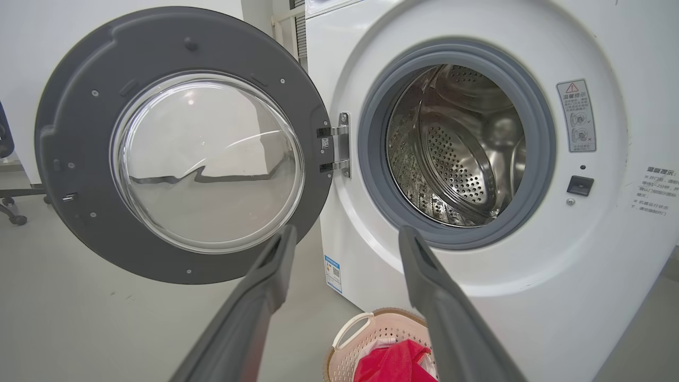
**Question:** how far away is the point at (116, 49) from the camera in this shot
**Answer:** ~337 millimeters

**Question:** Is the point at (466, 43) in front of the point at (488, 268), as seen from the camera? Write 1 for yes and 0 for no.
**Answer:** 1

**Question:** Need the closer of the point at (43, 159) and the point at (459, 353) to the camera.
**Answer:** the point at (459, 353)

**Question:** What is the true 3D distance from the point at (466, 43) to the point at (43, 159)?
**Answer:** ~595 millimeters

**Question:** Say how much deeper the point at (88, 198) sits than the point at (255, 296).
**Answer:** ~303 millimeters

